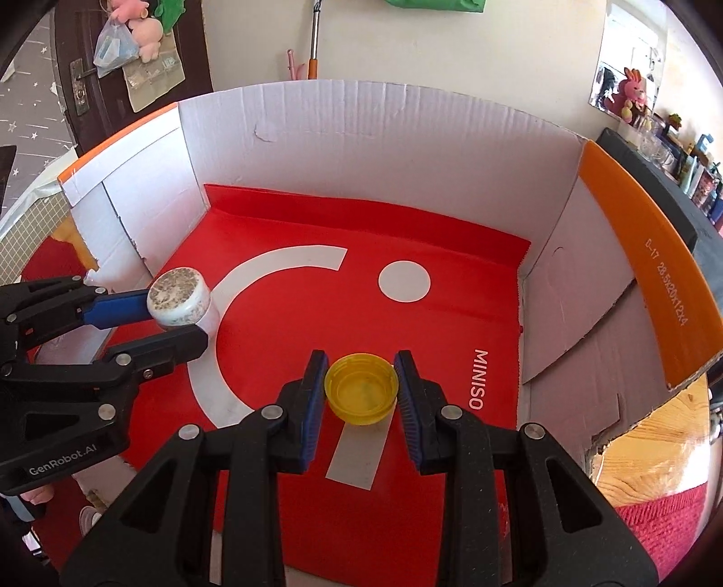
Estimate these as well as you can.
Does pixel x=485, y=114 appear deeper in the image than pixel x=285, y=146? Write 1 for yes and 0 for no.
0
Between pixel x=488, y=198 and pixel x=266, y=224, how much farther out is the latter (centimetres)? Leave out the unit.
6.5
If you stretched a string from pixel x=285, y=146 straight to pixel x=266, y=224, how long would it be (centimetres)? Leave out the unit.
6.5
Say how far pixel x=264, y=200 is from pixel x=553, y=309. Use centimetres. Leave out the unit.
20.0
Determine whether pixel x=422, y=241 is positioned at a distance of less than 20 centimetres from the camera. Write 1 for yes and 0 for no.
1
